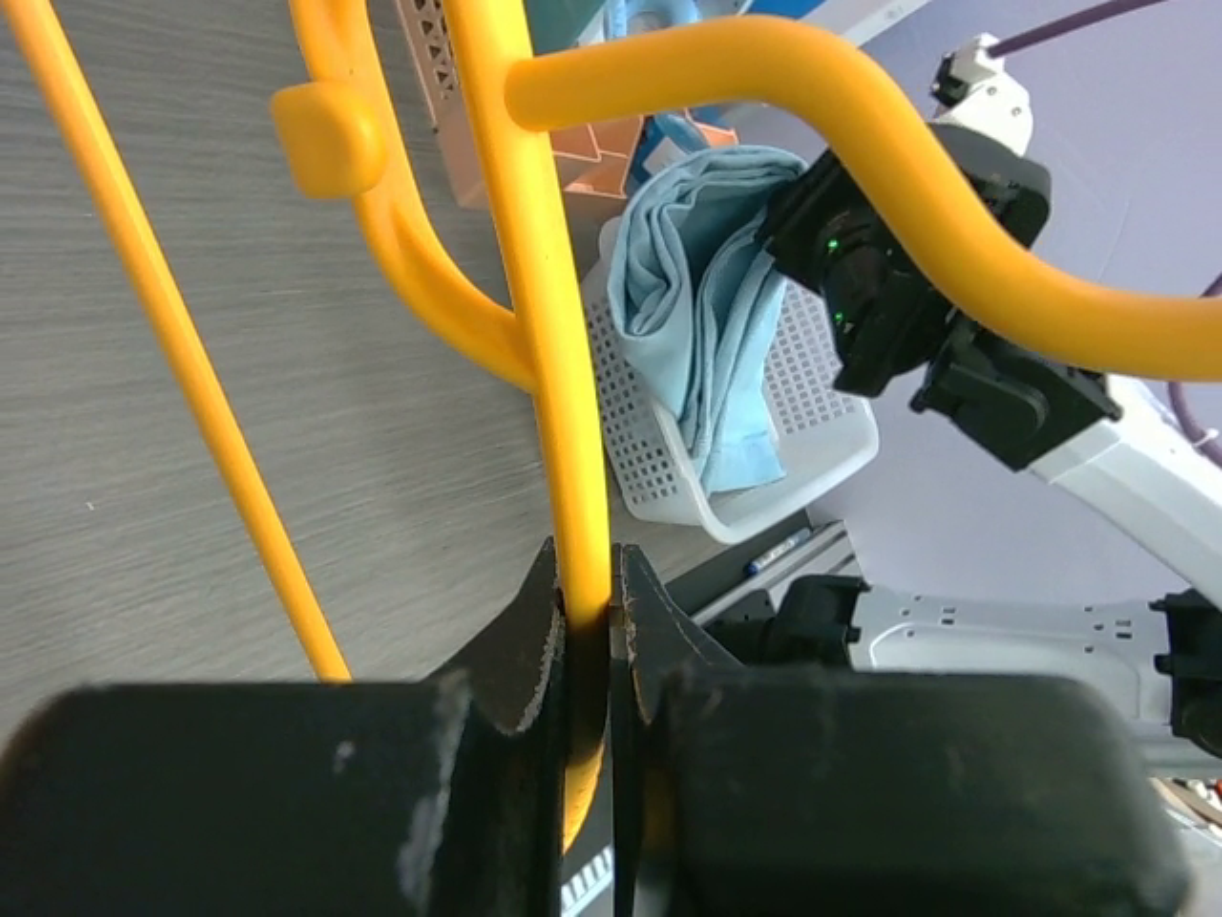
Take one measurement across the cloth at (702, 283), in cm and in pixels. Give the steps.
Actual span: about 22.1 cm
Edge pixels: (691, 456), (712, 149)
Apparent span = sqrt((712 - 691)^2 + (456 - 149)^2) = 308 px
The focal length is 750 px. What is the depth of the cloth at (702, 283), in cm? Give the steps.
Distance from the camera = focal length * actual span / apparent span = 750 * 22.1 / 308 = 53.8 cm
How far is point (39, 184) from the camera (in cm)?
38.9
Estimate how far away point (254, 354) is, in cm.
44.7
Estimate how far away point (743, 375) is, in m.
0.65
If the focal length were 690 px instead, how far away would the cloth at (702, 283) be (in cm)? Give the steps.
Distance from the camera = focal length * actual span / apparent span = 690 * 22.1 / 308 = 49.5 cm
